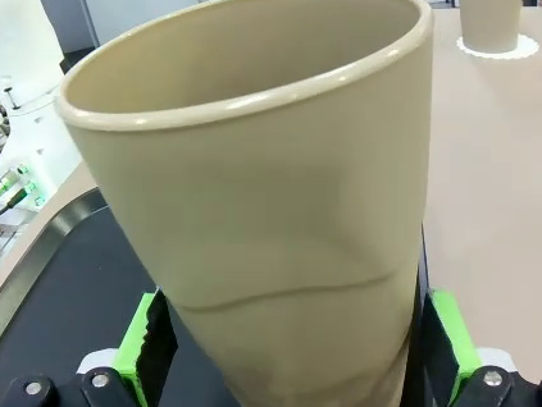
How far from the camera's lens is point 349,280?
0.305 feet

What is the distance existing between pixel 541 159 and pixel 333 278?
0.271 meters

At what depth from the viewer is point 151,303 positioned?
0.129 m

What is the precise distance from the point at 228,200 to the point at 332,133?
0.77 inches

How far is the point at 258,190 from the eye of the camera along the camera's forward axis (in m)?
0.071

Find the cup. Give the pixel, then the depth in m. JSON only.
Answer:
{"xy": [267, 251], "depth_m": 0.083}

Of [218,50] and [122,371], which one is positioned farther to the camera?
[218,50]

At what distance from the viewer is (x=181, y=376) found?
21.2 cm

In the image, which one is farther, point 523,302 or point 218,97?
point 523,302

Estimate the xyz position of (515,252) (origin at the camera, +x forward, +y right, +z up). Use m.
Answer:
(0.232, 0.134, -0.029)

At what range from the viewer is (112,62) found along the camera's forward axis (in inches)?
4.13

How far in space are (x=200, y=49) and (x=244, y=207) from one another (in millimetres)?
68

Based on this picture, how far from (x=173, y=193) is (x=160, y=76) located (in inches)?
2.26

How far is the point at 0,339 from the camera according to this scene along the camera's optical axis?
25.2 cm

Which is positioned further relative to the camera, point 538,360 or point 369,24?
point 538,360

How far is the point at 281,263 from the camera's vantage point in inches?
3.36

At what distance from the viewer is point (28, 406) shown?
3.21 inches

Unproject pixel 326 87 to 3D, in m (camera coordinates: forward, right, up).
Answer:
(0.061, 0.007, 0.016)
